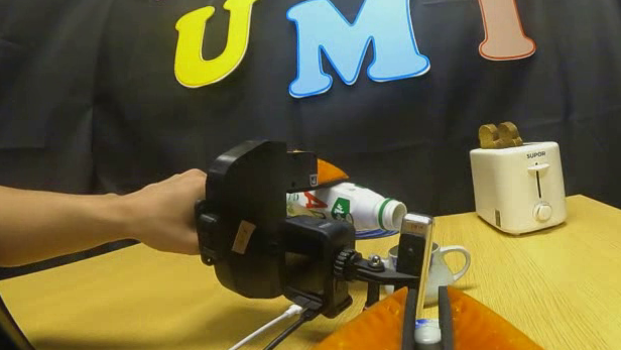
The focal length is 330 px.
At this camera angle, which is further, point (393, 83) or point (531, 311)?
point (393, 83)

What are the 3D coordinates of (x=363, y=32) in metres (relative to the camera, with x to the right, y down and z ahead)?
(0.112, -0.401, 0.723)

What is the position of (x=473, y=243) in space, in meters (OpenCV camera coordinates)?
(0.253, 0.131, 0.455)

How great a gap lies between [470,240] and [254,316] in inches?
14.32

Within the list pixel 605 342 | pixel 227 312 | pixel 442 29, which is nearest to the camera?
pixel 605 342

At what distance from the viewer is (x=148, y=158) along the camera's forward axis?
3.147 ft

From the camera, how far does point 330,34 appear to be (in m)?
0.753

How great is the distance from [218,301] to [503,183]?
48.2 centimetres

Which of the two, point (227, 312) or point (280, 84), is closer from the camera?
point (227, 312)

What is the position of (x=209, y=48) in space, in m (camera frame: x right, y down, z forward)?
(-0.334, -0.406, 0.870)

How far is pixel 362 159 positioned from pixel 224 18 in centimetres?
65.1

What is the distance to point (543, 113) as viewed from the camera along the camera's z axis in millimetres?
584

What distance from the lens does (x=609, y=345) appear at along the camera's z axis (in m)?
0.122

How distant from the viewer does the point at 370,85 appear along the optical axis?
2.375 ft

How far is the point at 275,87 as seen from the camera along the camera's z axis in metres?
0.808

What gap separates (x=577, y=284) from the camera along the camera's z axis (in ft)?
0.735

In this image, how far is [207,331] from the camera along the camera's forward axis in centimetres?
32.6

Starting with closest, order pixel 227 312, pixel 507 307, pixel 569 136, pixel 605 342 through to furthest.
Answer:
pixel 605 342 → pixel 507 307 → pixel 227 312 → pixel 569 136

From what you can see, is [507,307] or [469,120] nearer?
[507,307]

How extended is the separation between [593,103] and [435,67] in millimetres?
399

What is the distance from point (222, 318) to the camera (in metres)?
0.362

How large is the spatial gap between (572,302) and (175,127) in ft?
3.302

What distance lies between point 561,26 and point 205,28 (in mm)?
1027
